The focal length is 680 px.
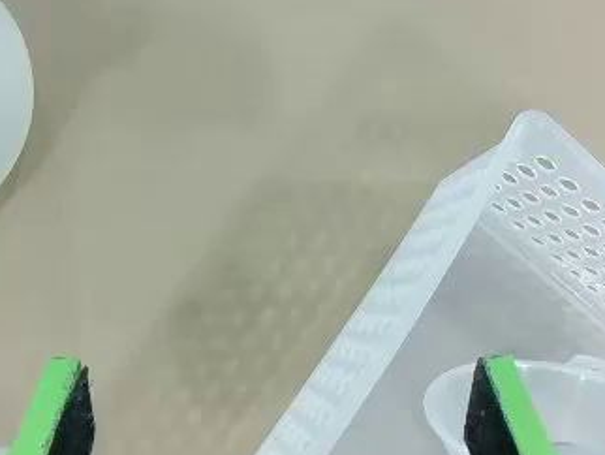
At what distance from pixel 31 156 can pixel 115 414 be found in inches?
4.14

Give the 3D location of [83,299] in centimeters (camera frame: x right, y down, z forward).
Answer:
(-8.3, 2.8, 24.9)

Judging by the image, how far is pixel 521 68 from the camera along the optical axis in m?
0.30

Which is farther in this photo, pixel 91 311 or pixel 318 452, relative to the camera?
pixel 91 311

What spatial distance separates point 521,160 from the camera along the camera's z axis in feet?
0.77

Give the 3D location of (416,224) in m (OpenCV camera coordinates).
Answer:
(0.047, -0.001, 0.277)

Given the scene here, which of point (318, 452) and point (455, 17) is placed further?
point (455, 17)

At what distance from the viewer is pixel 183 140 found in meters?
0.26

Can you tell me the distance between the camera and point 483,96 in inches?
11.57

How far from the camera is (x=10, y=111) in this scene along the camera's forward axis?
0.726 ft

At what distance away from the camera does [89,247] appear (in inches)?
9.88

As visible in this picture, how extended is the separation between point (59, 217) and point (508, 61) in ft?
0.68

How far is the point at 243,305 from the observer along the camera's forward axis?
263mm

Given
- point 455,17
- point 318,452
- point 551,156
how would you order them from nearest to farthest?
point 318,452 → point 551,156 → point 455,17

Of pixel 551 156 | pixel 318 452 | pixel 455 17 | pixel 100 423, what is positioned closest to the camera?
pixel 318 452

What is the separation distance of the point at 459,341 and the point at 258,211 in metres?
0.10

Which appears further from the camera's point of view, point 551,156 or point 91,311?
point 91,311

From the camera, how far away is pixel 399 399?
27.6 centimetres

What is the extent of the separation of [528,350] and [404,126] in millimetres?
114

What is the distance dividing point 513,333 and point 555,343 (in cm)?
2.3

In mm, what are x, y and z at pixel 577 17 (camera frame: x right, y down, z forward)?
(139, -102, 310)

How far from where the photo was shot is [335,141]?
0.906 ft

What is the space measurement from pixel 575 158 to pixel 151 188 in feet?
0.51
